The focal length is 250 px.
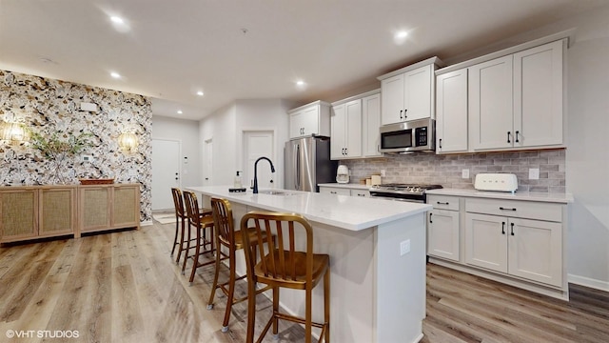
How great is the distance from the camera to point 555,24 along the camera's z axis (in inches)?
101

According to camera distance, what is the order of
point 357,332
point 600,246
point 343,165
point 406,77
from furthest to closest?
point 343,165 → point 406,77 → point 600,246 → point 357,332

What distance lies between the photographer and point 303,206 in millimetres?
1729

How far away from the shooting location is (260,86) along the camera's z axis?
4.43 m

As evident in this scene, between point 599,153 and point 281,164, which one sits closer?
point 599,153

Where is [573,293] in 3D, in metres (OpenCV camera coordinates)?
(2.48, 1.13, 2.28)

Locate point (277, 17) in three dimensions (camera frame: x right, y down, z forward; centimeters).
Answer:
(-27, -154, 246)

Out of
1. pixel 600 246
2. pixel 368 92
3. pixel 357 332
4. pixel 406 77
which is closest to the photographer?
pixel 357 332

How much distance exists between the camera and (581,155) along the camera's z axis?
8.05 ft

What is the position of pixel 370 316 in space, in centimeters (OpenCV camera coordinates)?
(37, 81, 137)

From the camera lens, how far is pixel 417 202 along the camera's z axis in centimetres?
296

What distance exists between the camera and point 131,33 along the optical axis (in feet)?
9.02

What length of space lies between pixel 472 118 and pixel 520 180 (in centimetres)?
87

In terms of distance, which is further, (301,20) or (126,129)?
(126,129)

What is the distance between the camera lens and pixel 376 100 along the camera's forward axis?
3912mm

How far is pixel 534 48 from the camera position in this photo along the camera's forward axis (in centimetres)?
243

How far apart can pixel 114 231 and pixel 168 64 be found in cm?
327

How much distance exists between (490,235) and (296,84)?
139 inches

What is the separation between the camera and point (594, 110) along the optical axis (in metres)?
2.41

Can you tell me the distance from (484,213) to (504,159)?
0.80 m

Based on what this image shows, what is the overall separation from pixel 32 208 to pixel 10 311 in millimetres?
2686

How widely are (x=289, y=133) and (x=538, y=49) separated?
12.6ft

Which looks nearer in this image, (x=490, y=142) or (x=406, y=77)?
(x=490, y=142)
